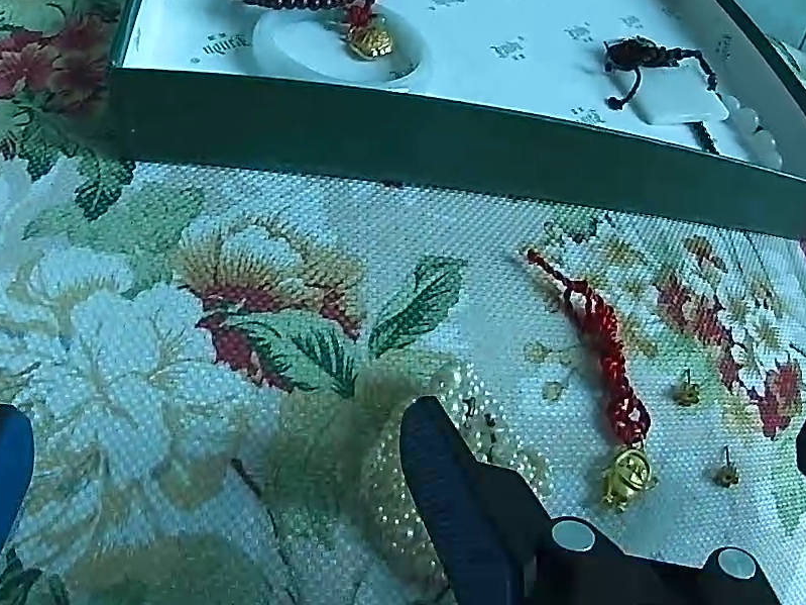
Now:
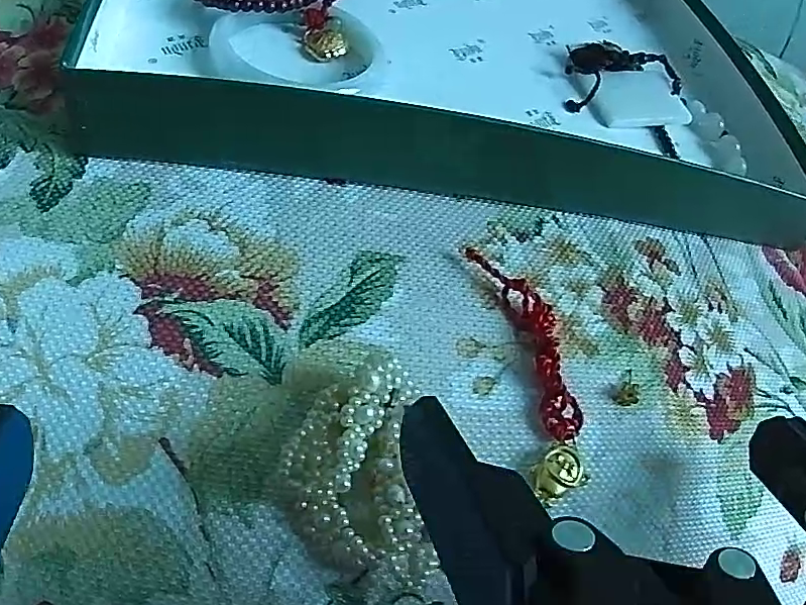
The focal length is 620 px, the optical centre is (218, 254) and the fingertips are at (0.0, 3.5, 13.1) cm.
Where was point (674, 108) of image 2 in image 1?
[711, 104]
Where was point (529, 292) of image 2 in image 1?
[590, 294]
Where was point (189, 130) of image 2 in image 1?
[237, 132]
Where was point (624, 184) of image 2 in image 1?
[668, 181]
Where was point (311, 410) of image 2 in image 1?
[386, 423]
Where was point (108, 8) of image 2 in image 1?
[148, 5]
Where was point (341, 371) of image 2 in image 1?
[413, 381]
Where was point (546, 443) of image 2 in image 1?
[614, 447]
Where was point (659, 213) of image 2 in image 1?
[702, 210]
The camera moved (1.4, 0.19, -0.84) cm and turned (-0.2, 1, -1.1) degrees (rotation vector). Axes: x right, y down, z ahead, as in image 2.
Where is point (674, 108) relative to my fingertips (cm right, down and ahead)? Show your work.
Match in image 1: (711, 104)
Lens distortion: too large to triangulate
Depth by eye ≈ 23.0 cm
Right of the camera ≈ 21.7 cm
Down from the camera ≈ -6.9 cm
Offset = (right, down, depth) − fingertips = (21.7, -6.9, 23.0) − (0.0, 3.5, 13.1) = (21.7, -10.4, 9.9) cm
Is that point where the fingertips would close? no
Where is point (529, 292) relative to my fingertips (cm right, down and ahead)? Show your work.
Match in image 1: (590, 294)
Lens distortion: too large to triangulate
Depth by eye ≈ 17.1 cm
Right of the camera ≈ 9.4 cm
Down from the camera ≈ 1.1 cm
Offset = (right, down, depth) − fingertips = (9.4, 1.1, 17.1) − (0.0, 3.5, 13.1) = (9.4, -2.4, 4.0) cm
Is that point where the fingertips would close? no
